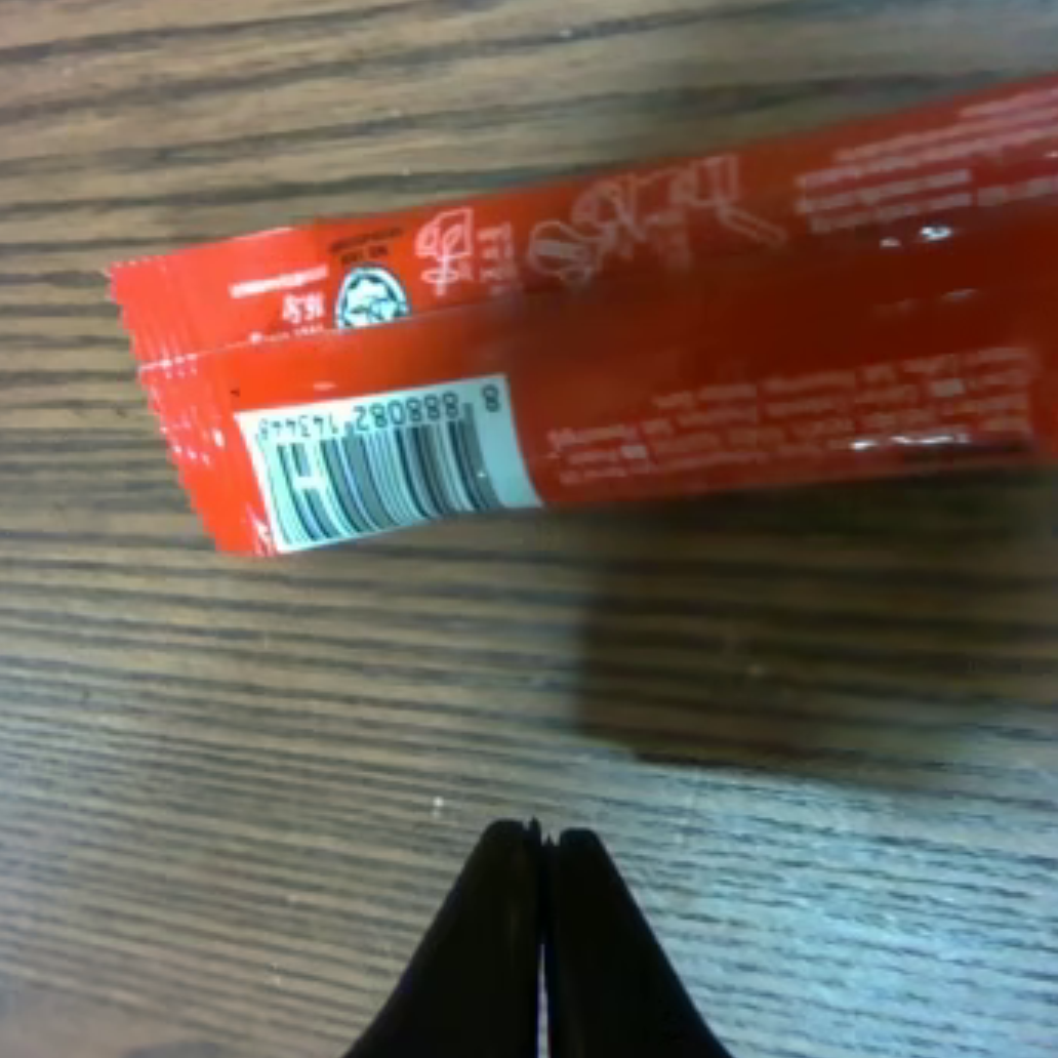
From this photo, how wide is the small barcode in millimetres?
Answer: 14 millimetres
